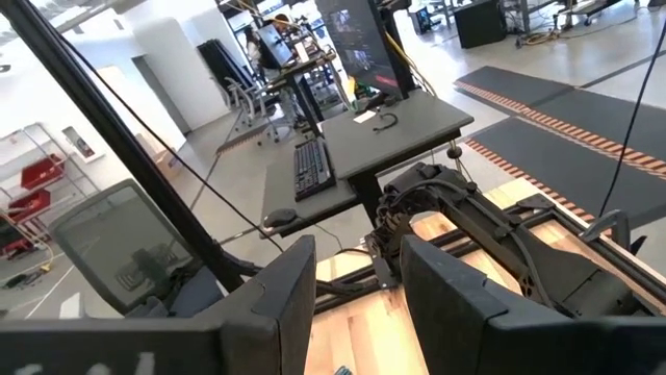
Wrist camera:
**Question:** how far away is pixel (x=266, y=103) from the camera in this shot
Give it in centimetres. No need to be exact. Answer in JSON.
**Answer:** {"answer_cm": 530}

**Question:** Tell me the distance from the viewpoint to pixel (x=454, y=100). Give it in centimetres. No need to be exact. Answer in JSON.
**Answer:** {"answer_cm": 370}

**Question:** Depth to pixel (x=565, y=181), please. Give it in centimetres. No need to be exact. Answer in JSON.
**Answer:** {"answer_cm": 204}

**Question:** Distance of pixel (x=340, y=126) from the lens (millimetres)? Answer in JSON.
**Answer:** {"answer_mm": 1432}

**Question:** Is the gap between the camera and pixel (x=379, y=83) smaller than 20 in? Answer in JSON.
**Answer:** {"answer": false}

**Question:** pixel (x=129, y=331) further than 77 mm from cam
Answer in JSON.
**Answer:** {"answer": false}

